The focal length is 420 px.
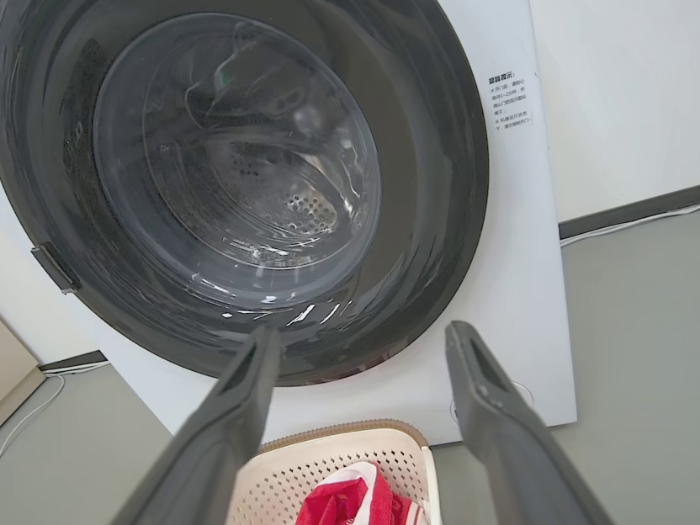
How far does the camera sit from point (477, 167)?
344 mm

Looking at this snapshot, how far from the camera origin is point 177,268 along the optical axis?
1.625 feet

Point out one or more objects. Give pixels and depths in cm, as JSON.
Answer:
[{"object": "basket", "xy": [322, 467], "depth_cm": 53.7}]

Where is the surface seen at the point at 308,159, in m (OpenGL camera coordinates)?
(-0.042, 0.108, -0.435)

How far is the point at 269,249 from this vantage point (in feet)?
1.602

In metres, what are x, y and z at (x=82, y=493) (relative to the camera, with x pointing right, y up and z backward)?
(-0.508, -0.441, -0.783)

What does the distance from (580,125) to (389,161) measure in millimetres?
578

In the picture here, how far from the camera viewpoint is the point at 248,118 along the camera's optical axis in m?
0.422

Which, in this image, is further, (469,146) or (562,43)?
(562,43)

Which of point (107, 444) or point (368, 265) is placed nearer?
point (368, 265)

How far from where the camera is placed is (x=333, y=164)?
418 millimetres

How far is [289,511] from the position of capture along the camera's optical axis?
1.841 ft

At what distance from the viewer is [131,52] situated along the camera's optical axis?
366mm

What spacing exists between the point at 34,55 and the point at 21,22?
0.094ft

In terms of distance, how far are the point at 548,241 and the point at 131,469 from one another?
838 millimetres

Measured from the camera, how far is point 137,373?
1.843ft

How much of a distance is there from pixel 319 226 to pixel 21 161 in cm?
30.2
